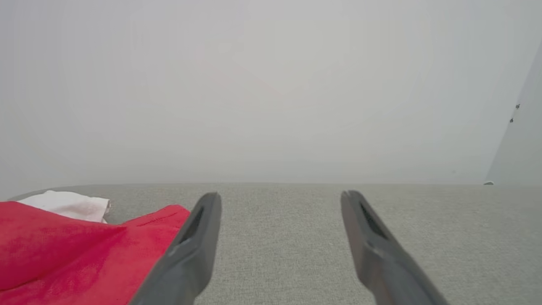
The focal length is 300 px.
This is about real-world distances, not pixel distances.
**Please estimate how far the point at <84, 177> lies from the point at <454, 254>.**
Around 25.2 in

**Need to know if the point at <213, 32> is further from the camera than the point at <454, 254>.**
Yes

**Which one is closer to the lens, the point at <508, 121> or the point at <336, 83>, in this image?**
The point at <336, 83>

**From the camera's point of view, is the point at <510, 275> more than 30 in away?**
No

